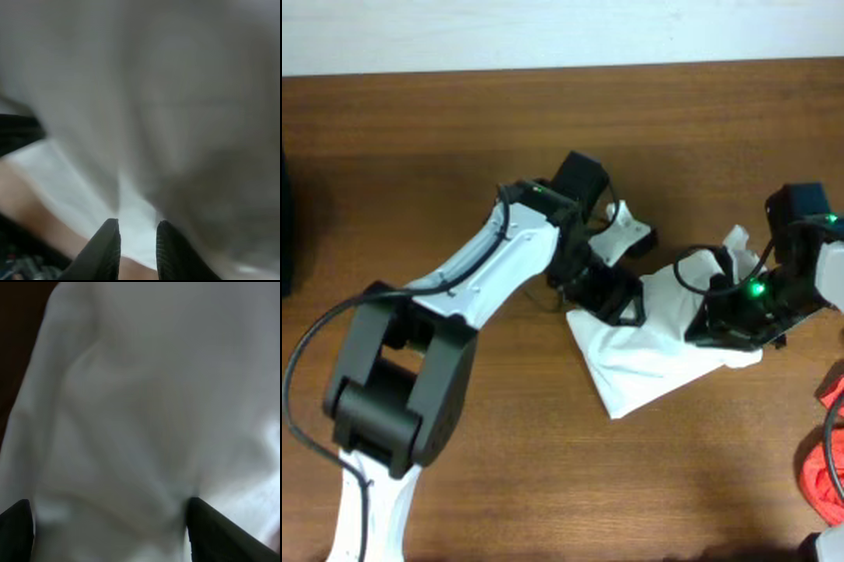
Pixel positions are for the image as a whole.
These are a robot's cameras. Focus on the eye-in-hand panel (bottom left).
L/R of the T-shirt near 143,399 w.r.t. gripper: right
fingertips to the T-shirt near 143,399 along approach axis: 6 centimeters
